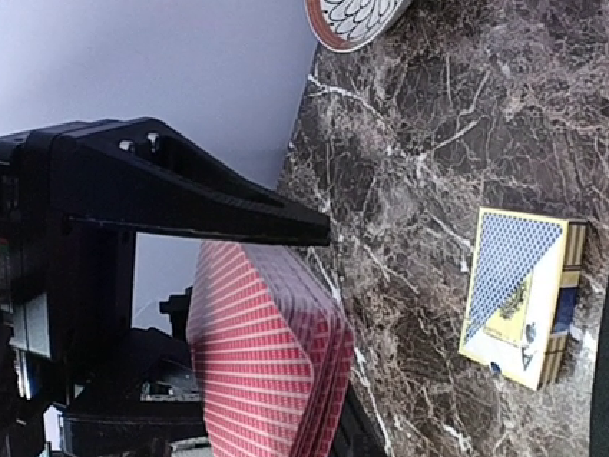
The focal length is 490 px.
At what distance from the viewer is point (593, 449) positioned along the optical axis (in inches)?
8.26

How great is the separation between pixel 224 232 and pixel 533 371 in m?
0.192

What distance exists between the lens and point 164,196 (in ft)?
0.406

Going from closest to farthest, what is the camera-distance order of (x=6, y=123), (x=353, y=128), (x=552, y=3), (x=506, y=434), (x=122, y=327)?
(x=122, y=327) → (x=552, y=3) → (x=506, y=434) → (x=353, y=128) → (x=6, y=123)

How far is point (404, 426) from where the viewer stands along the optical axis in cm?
36.1

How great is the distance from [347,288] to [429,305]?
0.384ft

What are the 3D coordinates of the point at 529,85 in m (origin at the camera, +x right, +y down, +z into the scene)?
(0.135, -0.083, 0.264)

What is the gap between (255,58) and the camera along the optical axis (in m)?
0.549

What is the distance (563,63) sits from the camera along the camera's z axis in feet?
0.787

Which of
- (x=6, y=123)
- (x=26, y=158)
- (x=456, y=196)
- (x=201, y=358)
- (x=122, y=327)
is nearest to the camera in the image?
(x=26, y=158)

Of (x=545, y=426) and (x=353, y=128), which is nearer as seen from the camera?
(x=545, y=426)

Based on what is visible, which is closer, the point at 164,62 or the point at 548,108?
the point at 548,108

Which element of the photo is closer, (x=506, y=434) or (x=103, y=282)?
(x=103, y=282)

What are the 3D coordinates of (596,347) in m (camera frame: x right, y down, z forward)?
(0.151, 0.061, 0.217)

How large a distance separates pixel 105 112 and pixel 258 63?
0.189m

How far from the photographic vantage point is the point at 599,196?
223 mm

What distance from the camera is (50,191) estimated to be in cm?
11.5

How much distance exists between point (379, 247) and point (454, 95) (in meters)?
0.143

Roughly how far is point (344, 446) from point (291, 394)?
1.243ft

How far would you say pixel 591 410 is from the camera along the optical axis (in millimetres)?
216

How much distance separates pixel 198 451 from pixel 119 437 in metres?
0.685

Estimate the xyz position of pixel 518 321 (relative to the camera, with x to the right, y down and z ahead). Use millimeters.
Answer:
(116, 50, 247)

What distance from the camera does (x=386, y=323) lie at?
39.3 centimetres
